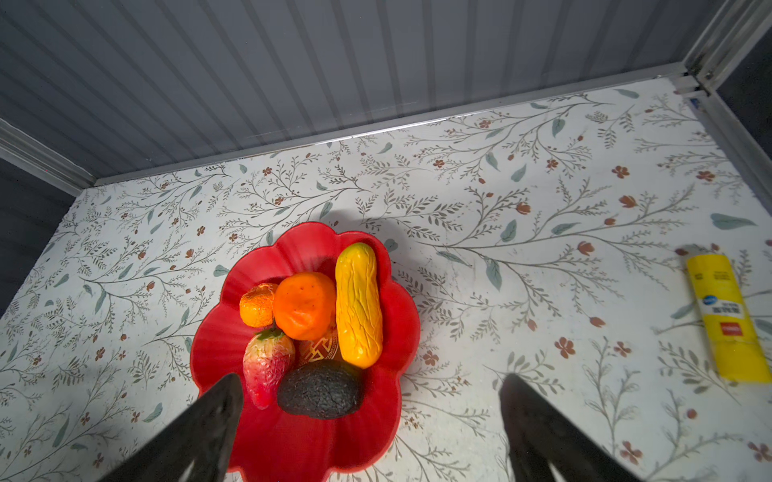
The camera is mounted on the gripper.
1. i wonder if the yellow oblong fruit near 358,305 is wider than 0.09 metres
Answer yes or no.
No
2. What does the big orange near 304,300 measure across? Answer in meters. Digits only.
0.064
3. The dark avocado is how far from the camera? Answer in meters. Digits only.
0.252
